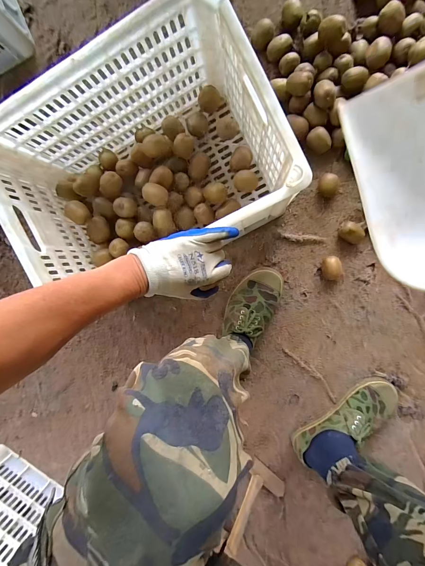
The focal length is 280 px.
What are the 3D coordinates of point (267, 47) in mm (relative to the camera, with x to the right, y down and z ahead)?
(121, -522, 618)

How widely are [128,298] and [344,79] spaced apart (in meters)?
0.626

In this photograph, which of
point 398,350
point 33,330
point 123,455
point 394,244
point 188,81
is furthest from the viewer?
point 398,350

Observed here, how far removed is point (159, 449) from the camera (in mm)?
196

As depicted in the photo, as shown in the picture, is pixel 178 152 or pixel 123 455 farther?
pixel 178 152

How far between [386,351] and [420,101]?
54.2 cm

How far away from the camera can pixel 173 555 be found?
0.184 m

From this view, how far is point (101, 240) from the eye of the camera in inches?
25.12

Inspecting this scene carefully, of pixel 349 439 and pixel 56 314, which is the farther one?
pixel 349 439

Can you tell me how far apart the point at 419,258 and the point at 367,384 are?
0.432 m

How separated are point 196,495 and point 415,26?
0.850 metres

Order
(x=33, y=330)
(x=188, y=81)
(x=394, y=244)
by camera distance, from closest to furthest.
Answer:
1. (x=33, y=330)
2. (x=394, y=244)
3. (x=188, y=81)

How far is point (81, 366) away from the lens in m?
0.758

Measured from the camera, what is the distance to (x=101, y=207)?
0.627 m

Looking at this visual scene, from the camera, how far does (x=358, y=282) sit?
0.657 metres

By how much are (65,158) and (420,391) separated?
98.4cm

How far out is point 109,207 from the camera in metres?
0.633

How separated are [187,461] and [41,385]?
2.457 feet

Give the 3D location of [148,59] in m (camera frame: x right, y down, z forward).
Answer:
(-0.110, -0.388, 0.483)

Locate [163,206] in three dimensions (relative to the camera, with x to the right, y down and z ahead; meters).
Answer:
(-0.106, -0.165, 0.603)

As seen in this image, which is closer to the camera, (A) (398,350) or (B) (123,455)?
(B) (123,455)

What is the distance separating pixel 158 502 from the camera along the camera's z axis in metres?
0.185

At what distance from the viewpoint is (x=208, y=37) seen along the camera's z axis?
18.94 inches
